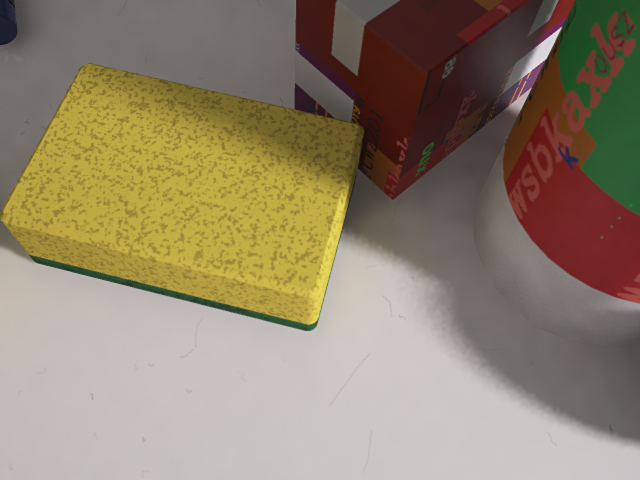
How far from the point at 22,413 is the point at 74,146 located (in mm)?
90

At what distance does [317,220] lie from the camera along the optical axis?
0.706 feet

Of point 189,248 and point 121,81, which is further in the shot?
point 121,81

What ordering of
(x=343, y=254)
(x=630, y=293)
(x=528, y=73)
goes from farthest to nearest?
(x=528, y=73)
(x=343, y=254)
(x=630, y=293)

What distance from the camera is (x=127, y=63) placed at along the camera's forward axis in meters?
0.285

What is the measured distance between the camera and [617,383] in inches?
9.02

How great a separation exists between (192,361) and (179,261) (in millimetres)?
40

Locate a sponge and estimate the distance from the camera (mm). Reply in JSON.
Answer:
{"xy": [189, 194], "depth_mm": 217}

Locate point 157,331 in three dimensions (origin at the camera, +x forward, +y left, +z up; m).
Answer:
(0.230, 0.057, -0.032)

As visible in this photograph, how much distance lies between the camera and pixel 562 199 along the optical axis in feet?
0.608

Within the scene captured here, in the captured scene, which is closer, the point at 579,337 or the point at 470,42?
the point at 470,42

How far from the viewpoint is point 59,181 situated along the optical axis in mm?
218

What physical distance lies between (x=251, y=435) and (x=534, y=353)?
0.338 ft

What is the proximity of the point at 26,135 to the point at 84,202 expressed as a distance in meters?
0.073

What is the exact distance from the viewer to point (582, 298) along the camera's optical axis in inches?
8.22

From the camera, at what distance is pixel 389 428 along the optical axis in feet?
0.717

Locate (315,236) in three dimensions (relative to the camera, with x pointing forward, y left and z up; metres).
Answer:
(0.212, 0.001, 0.001)

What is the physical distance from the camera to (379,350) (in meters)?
0.231
